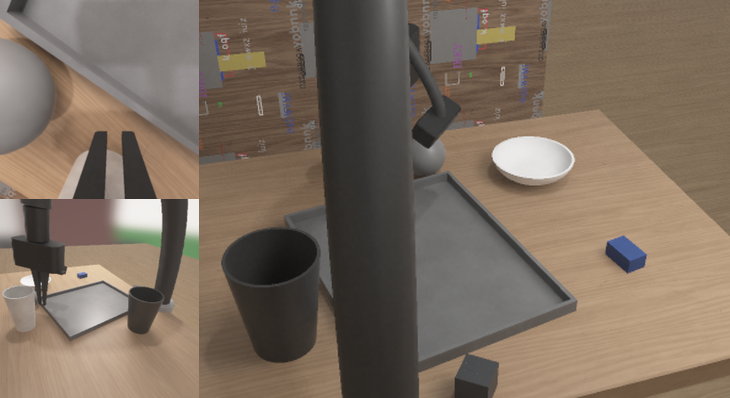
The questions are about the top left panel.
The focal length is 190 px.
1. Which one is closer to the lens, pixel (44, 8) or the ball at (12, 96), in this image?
the ball at (12, 96)
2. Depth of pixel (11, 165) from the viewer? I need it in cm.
16.4 centimeters
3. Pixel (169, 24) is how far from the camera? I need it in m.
0.093 meters
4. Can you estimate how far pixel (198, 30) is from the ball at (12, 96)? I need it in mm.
92 millimeters
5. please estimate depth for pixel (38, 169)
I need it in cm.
16.2 centimeters
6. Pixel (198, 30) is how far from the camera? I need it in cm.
9.2 centimeters
